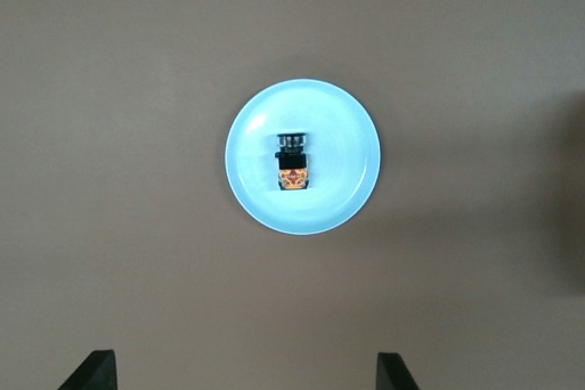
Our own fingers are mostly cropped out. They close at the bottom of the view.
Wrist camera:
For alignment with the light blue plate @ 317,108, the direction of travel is right.
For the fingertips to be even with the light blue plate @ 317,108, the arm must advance 0.381 meters.
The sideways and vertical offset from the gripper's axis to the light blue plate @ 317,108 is 0.062 meters to the right and 0.151 meters up.
